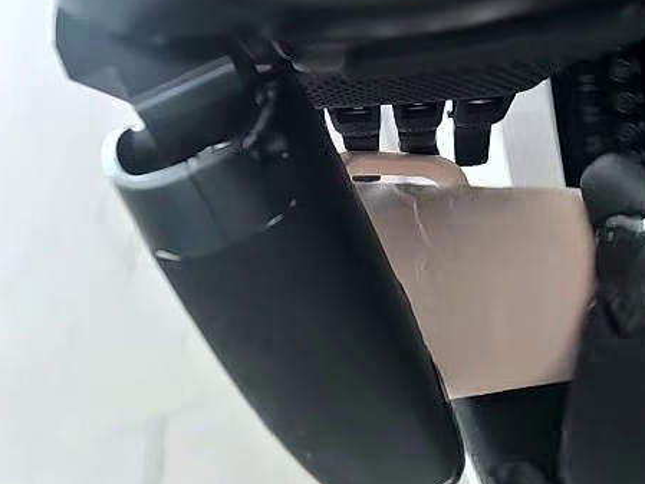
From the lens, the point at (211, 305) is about 3.1 inches away.
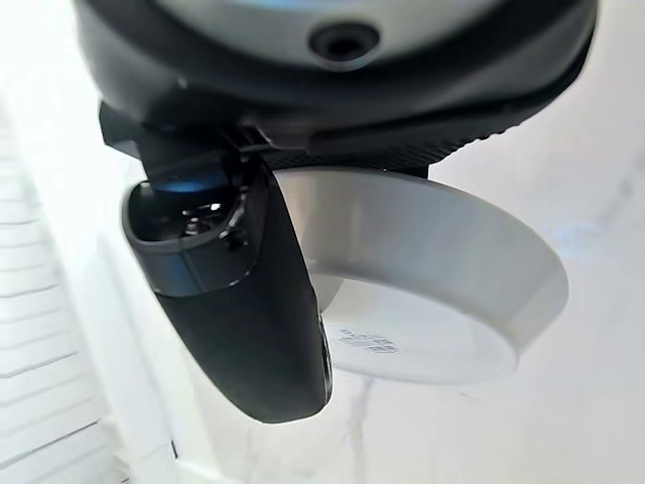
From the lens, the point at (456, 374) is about 6.1 inches away.
